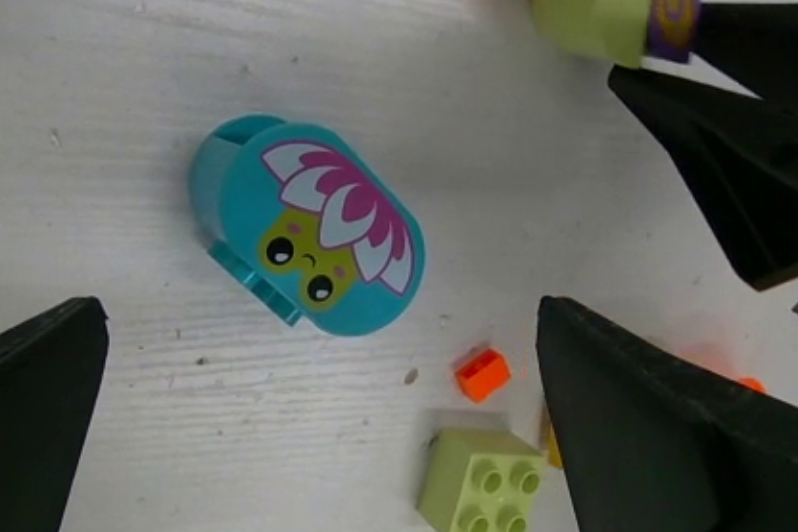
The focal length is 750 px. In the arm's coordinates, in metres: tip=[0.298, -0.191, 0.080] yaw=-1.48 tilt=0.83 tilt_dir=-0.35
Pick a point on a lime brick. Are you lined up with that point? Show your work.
Lime brick: pixel (484, 483)
Where the gripper would land if lowered vertically: (256, 276)
Gap right in the image ~ 0.077 m
Gap up in the image ~ -0.078 m
Image right, in the arm's axes = (cos(yaw), sin(yaw)) = (cos(-1.48), sin(-1.48)) = (0.091, -0.996)
Image up, in the arm's axes = (-sin(yaw), cos(yaw)) = (0.996, 0.091)
Move = gap right * image right + gap up * image up = 0.077 * (0.091, -0.996) + (-0.078) * (0.996, 0.091) = (-0.071, -0.084) m
New position = tip + move = (0.298, -0.191) + (-0.071, -0.084) = (0.227, -0.275) m
Distance to move = sqrt((-0.071)**2 + (-0.084)**2) = 0.110 m
Lined up (within 0.02 m)? 0.110 >= 0.02, so no
